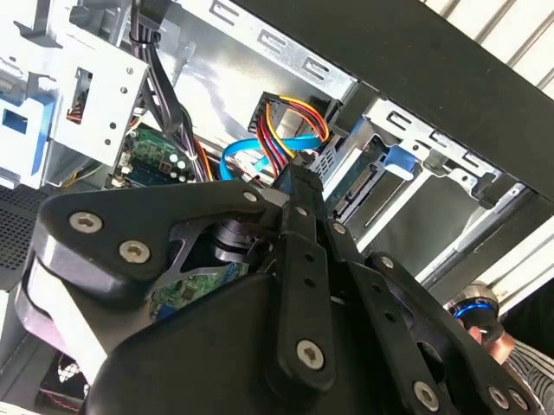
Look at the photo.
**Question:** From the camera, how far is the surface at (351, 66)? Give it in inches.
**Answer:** 5.7 inches

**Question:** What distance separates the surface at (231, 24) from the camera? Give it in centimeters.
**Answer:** 13.9 centimeters

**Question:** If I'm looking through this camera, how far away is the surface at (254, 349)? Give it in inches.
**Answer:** 2.6 inches

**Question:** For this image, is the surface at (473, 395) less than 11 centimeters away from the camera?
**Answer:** yes

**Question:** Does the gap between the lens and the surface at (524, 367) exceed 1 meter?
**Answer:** no

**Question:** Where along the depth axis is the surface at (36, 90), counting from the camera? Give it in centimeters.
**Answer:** 16.3 centimeters

